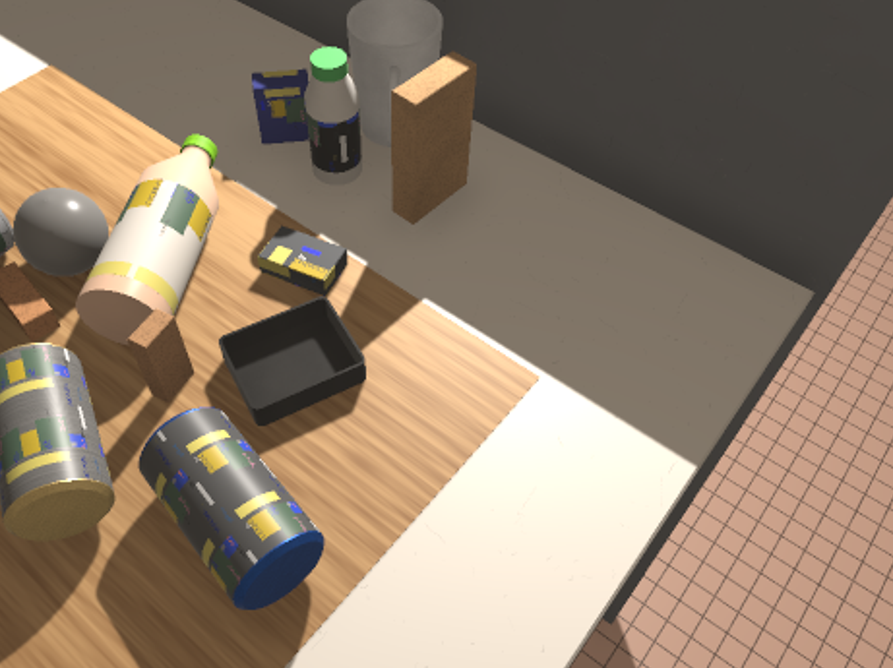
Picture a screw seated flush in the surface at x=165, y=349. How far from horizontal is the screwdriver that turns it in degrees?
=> 0
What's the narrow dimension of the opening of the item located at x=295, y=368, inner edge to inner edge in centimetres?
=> 6.9
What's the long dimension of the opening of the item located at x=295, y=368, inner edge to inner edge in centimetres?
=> 8.6
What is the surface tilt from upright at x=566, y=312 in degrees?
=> 90
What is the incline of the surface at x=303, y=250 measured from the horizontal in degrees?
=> 0
